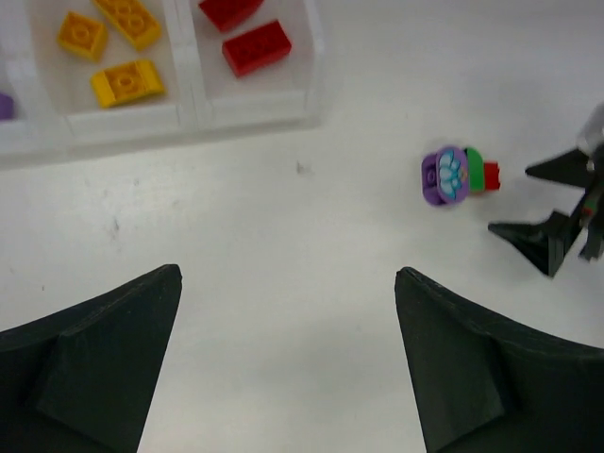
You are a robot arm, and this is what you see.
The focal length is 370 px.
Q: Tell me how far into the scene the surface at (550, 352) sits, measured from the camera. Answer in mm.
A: 64 mm
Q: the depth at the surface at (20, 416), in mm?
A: 67 mm
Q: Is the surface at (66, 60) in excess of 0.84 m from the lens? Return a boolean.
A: False
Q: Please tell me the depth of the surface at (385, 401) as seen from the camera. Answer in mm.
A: 390 mm
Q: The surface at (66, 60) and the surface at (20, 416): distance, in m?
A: 0.378 m
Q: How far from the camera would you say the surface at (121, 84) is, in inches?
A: 13.2 in
